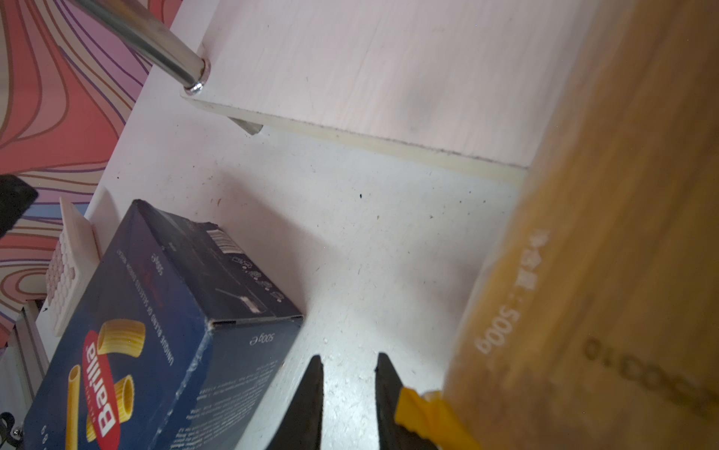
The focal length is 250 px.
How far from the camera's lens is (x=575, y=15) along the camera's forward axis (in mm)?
92

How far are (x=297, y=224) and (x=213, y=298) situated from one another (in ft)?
0.283

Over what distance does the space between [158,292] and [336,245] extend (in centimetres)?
11.3

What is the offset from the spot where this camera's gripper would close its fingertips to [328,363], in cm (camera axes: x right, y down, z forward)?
(-1.0, 3.7, 7.4)

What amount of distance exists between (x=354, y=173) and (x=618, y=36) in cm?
14.4

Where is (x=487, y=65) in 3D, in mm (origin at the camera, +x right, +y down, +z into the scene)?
(57, -60, 102)

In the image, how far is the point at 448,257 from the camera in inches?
5.95

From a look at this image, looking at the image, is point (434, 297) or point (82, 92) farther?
point (82, 92)

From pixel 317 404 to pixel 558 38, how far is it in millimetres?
143

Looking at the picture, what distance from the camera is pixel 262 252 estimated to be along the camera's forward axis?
21.9 centimetres

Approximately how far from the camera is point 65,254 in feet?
1.123

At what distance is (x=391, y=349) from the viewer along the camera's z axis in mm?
153

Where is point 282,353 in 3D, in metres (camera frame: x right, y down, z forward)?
(-0.044, 0.084, 0.175)

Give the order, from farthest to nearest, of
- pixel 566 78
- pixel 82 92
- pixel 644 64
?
1. pixel 82 92
2. pixel 566 78
3. pixel 644 64

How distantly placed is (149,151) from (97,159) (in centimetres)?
19.1

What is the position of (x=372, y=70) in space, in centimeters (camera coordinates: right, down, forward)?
(1.3, -7.3, 12.8)

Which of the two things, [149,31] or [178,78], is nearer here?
[149,31]

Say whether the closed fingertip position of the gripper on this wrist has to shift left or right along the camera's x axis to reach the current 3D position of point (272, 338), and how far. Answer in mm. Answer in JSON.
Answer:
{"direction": "left", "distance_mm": 45}

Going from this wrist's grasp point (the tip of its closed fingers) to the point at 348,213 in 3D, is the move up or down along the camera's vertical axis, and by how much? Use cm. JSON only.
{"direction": "up", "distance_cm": 5.7}

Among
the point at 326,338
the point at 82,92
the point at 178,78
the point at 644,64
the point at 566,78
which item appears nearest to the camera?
the point at 644,64

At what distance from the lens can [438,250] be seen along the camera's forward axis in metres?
0.155

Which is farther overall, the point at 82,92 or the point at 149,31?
the point at 82,92

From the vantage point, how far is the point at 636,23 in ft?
0.219

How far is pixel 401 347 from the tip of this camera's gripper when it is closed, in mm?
69

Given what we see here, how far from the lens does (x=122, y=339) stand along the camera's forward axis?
0.160 meters

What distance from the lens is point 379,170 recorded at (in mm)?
186

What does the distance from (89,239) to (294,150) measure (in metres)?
0.342
